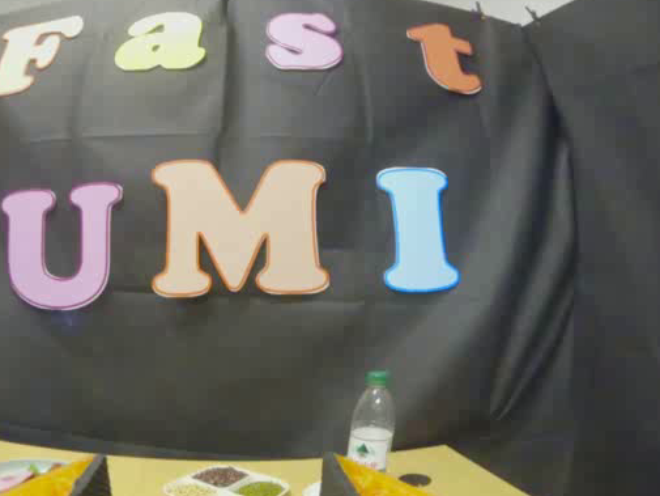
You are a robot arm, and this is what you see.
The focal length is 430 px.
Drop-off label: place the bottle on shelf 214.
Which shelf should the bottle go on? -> Shelf 214
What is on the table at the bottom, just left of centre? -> It is a white divided dish holding small seeds or grains.
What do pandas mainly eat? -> Bamboo
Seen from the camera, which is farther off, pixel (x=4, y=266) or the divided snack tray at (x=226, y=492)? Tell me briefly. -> I think pixel (x=4, y=266).
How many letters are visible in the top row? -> Four letters are visible in the top row.
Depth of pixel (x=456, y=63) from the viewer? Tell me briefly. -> Roughly 100.3 centimeters from the viewpoint.
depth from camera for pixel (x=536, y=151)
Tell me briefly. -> It's roughly 97.6 centimeters from the lens.
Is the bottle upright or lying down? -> The bottle is standing upright.
